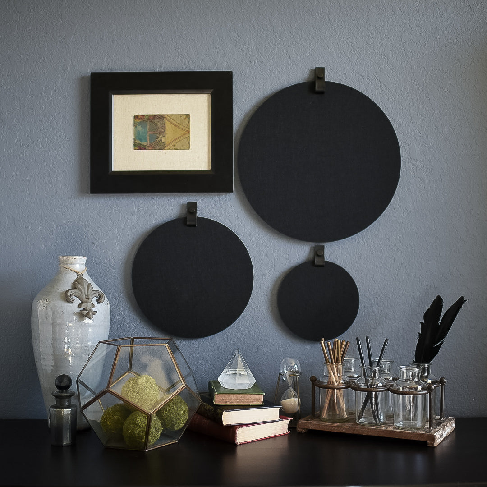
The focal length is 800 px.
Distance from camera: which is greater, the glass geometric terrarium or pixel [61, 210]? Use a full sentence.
Depth comparison of the glass geometric terrarium and pixel [61, 210]: the farther is pixel [61, 210].
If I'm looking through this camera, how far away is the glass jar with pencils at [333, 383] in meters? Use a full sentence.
The depth of the glass jar with pencils at [333, 383] is 1.71 meters.
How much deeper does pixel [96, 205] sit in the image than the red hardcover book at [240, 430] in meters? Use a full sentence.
The additional distance from the camera to pixel [96, 205], beyond the red hardcover book at [240, 430], is 0.29 meters.
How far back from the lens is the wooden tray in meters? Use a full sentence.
Along the camera's viewing axis, the wooden tray is 1.64 meters out.
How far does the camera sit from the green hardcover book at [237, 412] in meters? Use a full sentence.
The green hardcover book at [237, 412] appears at a camera distance of 1.65 meters.
